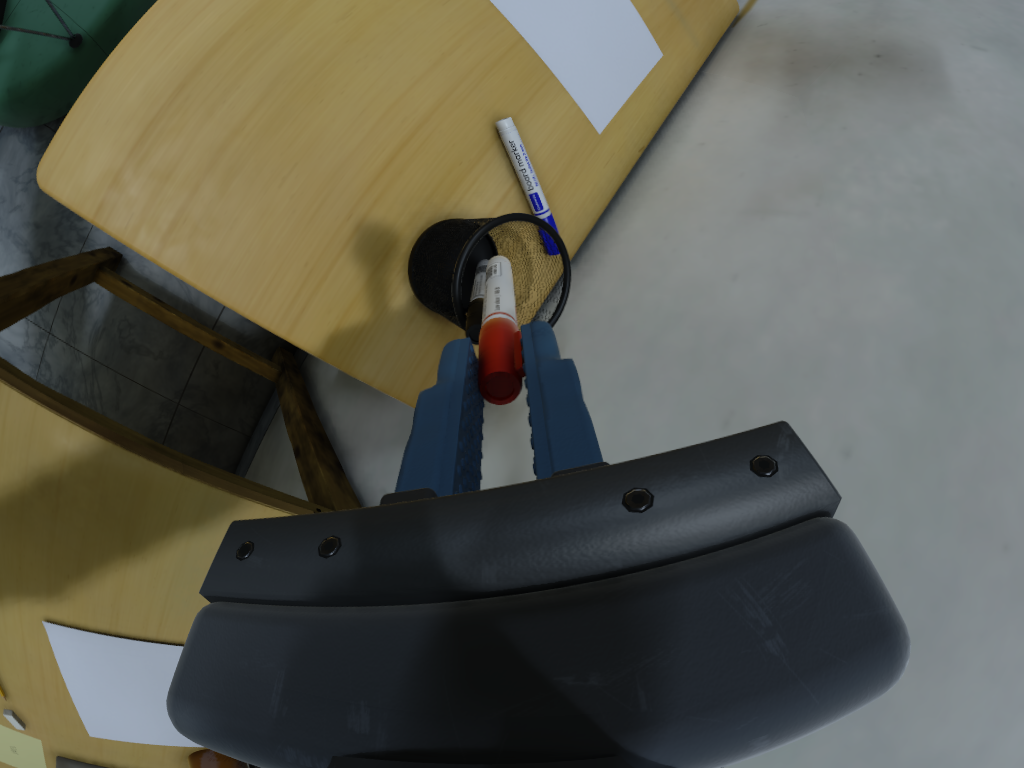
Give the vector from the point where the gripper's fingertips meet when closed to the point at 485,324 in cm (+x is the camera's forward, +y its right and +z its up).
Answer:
(1.4, -0.7, 1.3)

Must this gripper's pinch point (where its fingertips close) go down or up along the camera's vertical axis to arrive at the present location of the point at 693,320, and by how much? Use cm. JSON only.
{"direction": "up", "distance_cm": 3.9}

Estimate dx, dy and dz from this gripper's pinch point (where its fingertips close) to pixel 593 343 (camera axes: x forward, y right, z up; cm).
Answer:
(21.3, 7.5, 2.5)

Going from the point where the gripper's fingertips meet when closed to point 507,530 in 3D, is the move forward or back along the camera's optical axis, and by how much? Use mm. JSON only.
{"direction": "back", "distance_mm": 93}

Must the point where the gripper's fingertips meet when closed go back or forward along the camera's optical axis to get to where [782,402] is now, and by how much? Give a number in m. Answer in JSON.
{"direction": "forward", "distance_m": 0.085}

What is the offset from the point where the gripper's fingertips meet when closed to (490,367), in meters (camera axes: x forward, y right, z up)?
(-0.016, -0.003, -0.005)

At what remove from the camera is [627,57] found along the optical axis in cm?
36.1

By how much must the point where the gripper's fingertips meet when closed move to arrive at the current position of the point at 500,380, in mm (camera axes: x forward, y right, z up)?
(-14, 0, -10)

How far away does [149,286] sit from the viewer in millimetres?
692

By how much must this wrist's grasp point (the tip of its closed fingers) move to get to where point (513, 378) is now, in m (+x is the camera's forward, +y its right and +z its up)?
(-0.016, 0.004, -0.009)

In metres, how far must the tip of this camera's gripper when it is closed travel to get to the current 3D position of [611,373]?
0.205

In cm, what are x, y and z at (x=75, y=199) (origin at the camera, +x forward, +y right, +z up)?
(15.5, -29.3, 12.4)

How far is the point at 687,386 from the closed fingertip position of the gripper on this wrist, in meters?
0.190

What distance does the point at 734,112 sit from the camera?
1.201 ft

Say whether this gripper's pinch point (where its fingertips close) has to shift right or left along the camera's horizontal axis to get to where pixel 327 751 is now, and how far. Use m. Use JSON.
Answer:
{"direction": "left", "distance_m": 0.018}

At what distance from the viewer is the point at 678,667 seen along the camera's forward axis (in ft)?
0.119

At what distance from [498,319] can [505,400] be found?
40 millimetres

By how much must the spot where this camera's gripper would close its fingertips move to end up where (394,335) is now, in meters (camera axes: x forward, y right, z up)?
(0.189, -0.094, 0.030)

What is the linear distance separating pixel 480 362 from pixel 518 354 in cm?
1.3
